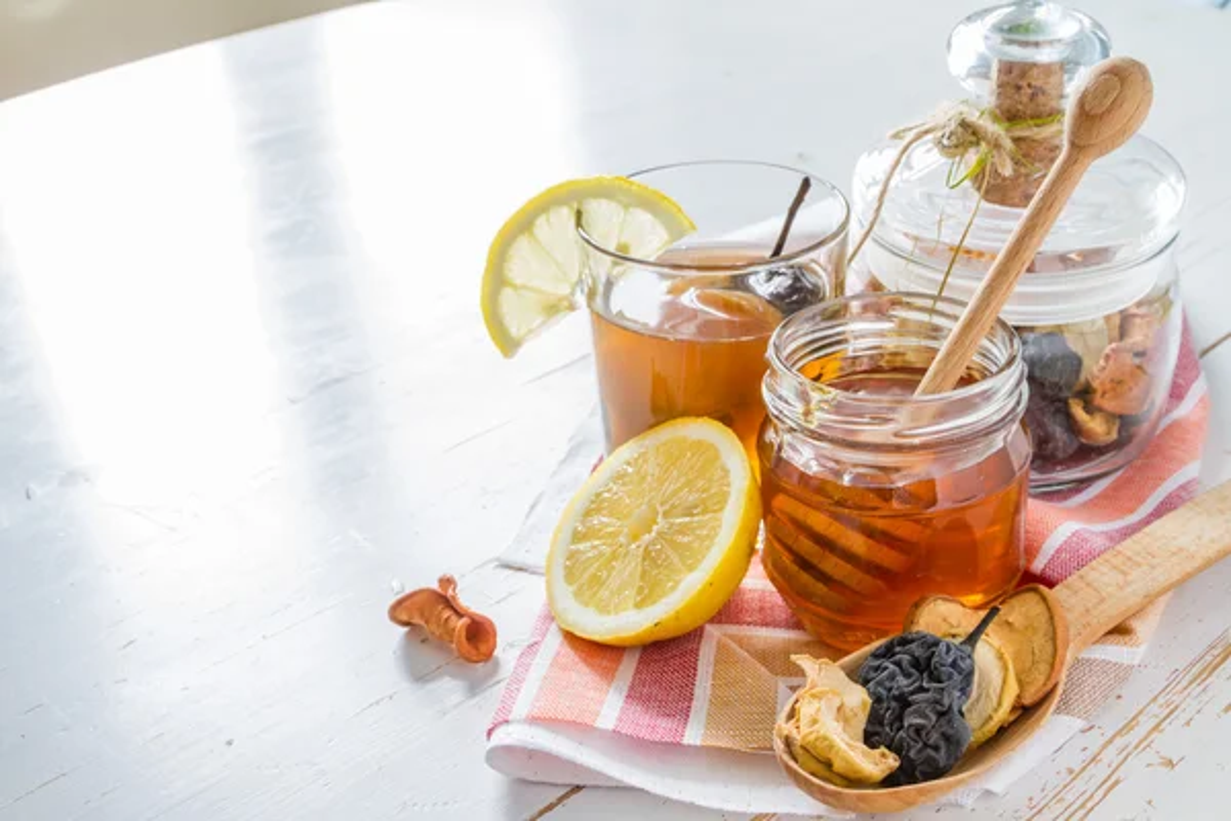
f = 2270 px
The wooden spoon at pixel (1084, 144) is at a depth of 56.8 centimeters.
The z-distance from the camera to the glass of tea is 63.8 centimeters.
The distance separating the glass of tea at pixel (710, 294) and the glass jar of honey at pixel (889, 466) is roughly 8.2 centimeters.
The Euclidean distance from the wooden spoon at pixel (1084, 144) to point (950, 206) measures 9.6 centimeters.
The depth at the glass jar of honey at pixel (889, 466) is 58.8 centimeters.
The distance from the camera to point (784, 432) is 60.3 centimeters.
